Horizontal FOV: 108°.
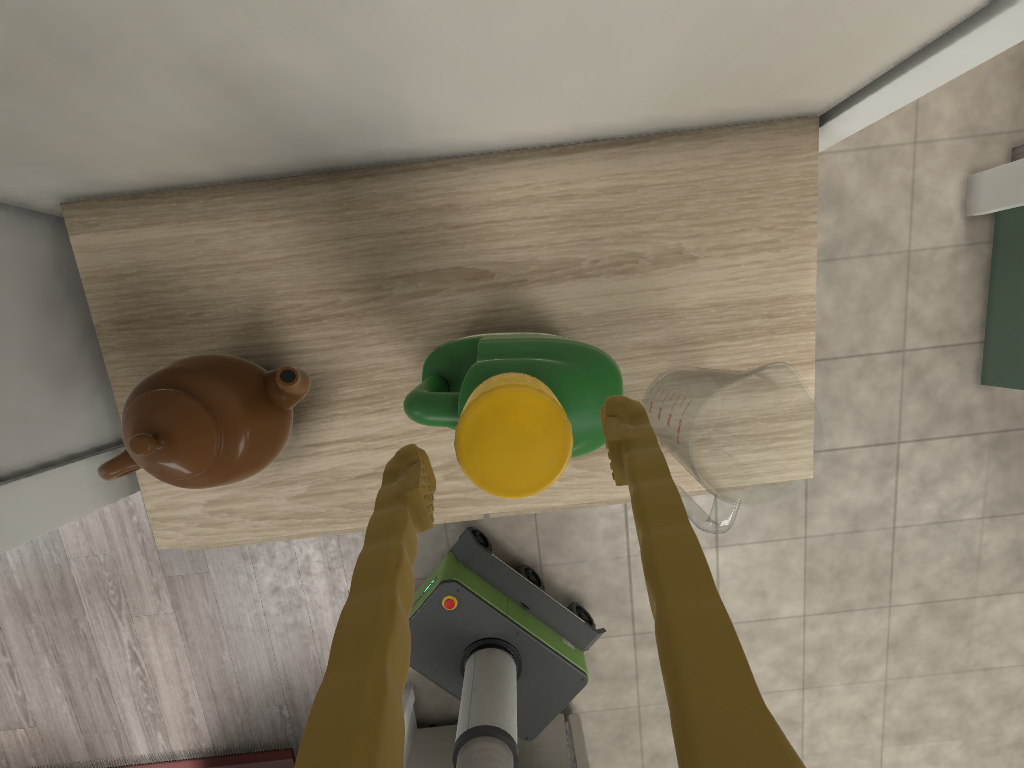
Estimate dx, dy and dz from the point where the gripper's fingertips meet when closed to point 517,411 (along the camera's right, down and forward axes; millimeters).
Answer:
(1, -16, 3)

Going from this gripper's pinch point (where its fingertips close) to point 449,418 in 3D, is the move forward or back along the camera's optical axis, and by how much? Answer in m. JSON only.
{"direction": "forward", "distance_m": 0.070}

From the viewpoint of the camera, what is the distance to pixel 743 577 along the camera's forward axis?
1.42m

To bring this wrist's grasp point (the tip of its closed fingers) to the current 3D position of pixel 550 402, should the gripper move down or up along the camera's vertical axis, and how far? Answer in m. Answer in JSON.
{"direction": "up", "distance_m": 0.020}

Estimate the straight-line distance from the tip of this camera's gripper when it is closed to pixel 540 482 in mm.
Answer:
24

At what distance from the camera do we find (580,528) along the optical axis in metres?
1.38

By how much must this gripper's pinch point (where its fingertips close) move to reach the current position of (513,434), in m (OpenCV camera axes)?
(-0.001, -0.005, 0.005)

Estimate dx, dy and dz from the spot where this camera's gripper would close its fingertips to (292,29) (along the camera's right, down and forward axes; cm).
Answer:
(-13.7, -24.6, 6.0)

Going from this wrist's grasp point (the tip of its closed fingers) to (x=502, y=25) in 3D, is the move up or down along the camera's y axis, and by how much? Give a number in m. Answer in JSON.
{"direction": "up", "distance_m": 0.263}

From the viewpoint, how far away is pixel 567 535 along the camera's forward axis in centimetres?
138.4

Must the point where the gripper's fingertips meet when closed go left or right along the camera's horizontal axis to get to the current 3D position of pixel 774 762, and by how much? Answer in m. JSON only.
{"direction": "right", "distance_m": 0.028}

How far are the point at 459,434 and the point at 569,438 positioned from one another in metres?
0.05

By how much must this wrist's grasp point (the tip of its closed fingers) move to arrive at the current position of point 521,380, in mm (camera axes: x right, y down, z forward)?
(3, -30, 16)

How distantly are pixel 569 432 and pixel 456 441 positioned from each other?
0.175 ft

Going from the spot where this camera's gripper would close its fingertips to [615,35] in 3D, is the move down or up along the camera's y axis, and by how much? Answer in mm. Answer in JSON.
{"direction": "up", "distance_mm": 275}

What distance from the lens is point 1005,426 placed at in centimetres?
134.0

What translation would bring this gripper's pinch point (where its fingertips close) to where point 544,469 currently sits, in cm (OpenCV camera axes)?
(1.4, 1.2, 0.8)

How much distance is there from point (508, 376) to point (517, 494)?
60 millimetres

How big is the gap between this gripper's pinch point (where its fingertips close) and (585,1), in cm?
27.8

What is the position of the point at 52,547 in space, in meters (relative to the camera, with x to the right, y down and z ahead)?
(-1.671, 0.595, 1.365)
